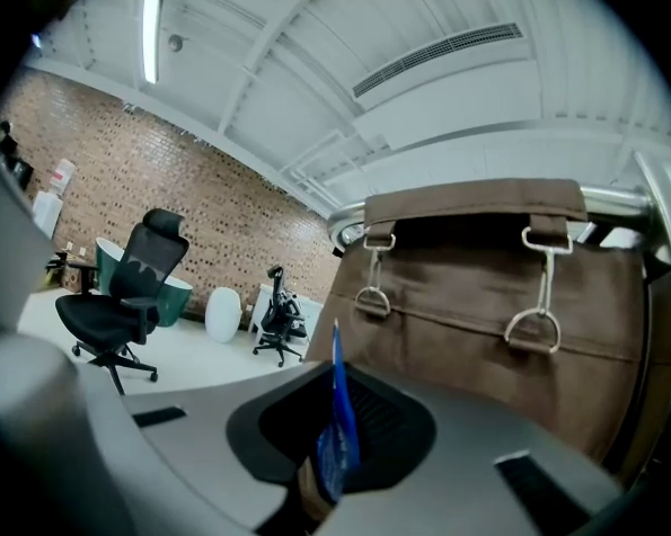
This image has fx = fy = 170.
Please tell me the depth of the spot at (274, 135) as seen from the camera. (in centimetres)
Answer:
217 centimeters.
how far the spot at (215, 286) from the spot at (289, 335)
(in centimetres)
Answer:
143 centimeters.
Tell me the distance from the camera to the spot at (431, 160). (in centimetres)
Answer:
181 centimeters.
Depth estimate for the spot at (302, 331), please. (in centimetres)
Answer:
216 centimeters.
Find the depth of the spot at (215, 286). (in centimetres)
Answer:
233 centimeters.
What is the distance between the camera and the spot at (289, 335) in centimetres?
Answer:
204 centimeters.
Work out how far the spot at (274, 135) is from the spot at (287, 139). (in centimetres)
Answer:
21 centimeters.
